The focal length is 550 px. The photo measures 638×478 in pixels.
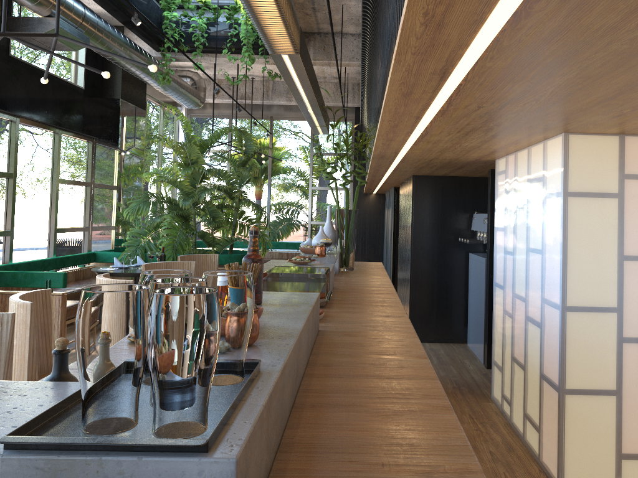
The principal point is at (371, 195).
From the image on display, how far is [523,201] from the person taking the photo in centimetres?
391

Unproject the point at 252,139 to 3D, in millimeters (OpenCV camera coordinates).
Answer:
(-2067, -956, 9592)

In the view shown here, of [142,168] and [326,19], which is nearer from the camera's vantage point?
[326,19]

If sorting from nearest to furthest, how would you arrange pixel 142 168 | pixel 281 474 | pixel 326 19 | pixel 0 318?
1. pixel 281 474
2. pixel 0 318
3. pixel 326 19
4. pixel 142 168

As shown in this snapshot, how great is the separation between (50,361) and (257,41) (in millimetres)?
6604

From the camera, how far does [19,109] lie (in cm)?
666

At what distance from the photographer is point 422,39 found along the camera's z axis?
5.13ft

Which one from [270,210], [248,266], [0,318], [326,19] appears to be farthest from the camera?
[270,210]

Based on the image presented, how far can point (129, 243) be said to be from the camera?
28.0 ft

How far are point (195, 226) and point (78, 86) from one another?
280cm

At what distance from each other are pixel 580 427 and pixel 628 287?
835 mm

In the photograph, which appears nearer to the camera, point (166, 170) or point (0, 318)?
point (0, 318)

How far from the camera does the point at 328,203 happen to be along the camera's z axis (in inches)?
514

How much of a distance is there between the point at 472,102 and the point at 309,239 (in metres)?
2.61

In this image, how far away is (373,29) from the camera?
18.1ft

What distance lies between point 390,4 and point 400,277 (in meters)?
5.85

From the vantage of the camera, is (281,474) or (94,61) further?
(94,61)

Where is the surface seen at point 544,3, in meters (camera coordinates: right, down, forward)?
(0.40, -0.44, 1.28)

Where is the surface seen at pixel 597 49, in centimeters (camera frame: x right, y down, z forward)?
(66, -42, 161)

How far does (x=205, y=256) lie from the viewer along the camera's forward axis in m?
5.21

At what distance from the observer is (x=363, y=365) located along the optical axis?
5.74ft

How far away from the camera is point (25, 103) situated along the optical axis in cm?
679

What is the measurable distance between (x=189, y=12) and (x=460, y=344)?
6732mm
